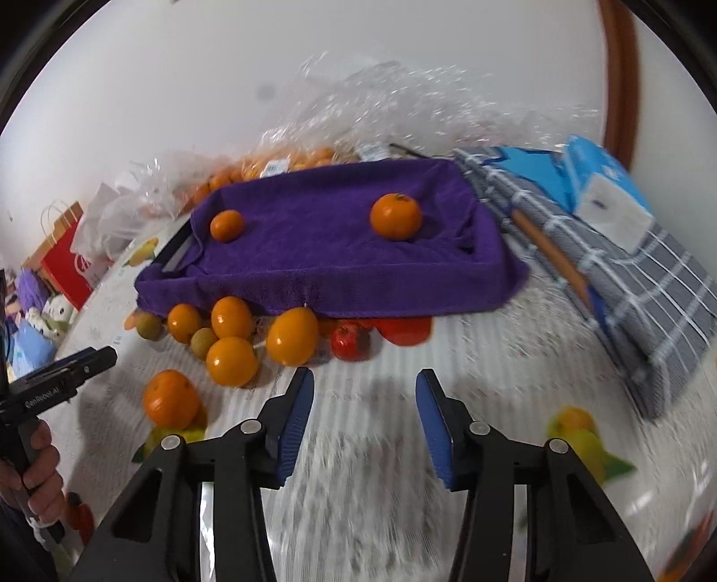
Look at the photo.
How far from the camera would you say the spot at pixel (421, 289) is?
Answer:
approx. 16.9 cm
what is distance between the spot at pixel (517, 505) and the spot at pixel (421, 289)
Answer:
approx. 13.8 cm
closest to cam between the spot at pixel (430, 156) and the spot at pixel (469, 364)?
Answer:
the spot at pixel (469, 364)
how far the spot at pixel (469, 364) from the spot at pixel (430, 156)
Answer:
approx. 29.3 cm
The spot at pixel (427, 183) — depth?
Answer:
approx. 27.6 cm
What's the additional depth of the spot at pixel (495, 106) compared with the spot at pixel (517, 505)?
Answer:
approx. 22.8 cm
How much distance lies between the spot at pixel (495, 106) and the spot at pixel (427, 183), point to point?
Answer:
approx. 24.2 cm
